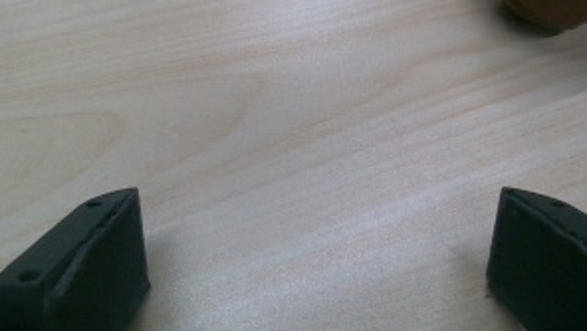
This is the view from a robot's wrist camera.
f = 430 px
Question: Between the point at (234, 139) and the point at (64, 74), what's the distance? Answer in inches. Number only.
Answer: 2.3

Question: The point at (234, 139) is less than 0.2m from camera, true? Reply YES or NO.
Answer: YES.

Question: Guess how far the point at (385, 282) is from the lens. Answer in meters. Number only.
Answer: 0.102

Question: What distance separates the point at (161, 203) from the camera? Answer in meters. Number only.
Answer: 0.110

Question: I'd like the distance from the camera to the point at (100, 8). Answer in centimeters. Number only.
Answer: 14.6

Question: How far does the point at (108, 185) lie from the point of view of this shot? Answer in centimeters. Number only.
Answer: 11.2

